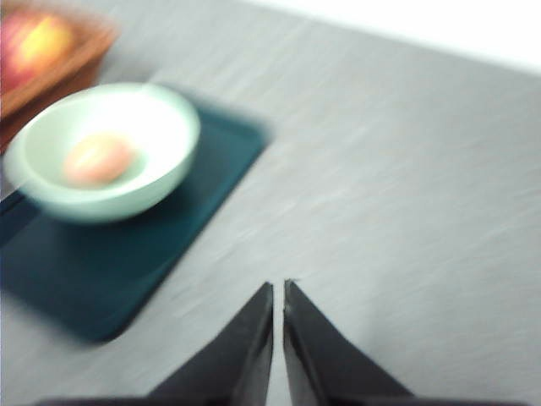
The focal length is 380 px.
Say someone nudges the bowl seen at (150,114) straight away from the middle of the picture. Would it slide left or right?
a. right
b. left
b
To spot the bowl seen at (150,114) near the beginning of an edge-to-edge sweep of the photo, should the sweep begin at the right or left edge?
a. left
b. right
a
